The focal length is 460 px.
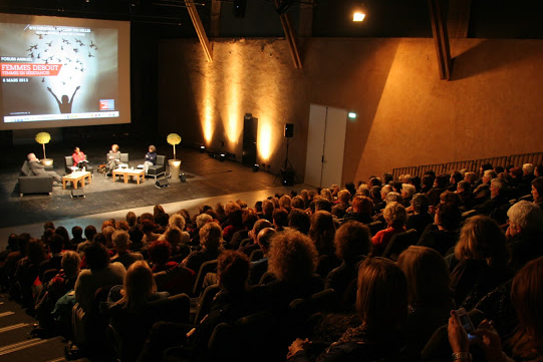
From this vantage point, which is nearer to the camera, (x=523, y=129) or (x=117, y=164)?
(x=523, y=129)

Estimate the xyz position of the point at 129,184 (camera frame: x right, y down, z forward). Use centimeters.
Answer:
(-396, 8, 1271)

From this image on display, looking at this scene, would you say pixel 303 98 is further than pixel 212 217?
Yes

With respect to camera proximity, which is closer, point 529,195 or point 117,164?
point 529,195

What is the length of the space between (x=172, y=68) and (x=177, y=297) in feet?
56.1

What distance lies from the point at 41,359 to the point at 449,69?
8706 millimetres

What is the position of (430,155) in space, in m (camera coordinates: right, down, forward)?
(3.40, -0.54, 10.00)

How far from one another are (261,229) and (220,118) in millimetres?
12912

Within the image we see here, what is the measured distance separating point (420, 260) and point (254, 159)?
533 inches

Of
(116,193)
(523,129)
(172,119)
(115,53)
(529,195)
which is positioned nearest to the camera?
(529,195)

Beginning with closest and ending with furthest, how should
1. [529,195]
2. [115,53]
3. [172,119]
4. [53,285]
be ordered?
1. [53,285]
2. [529,195]
3. [115,53]
4. [172,119]

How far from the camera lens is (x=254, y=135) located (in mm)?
15171

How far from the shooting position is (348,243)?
2842 millimetres

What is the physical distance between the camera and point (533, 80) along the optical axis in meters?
8.24

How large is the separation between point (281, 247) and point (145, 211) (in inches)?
330

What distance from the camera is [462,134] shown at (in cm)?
938

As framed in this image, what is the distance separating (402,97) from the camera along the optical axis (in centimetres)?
1042

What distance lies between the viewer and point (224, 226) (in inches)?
222

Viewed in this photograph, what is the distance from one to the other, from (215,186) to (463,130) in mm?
6537

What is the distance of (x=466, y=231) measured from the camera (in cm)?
247

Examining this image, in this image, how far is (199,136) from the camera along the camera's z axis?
1790cm

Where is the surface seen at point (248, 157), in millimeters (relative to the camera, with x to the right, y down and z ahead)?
(-785, -780, 15507)

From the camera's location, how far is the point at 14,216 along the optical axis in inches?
383
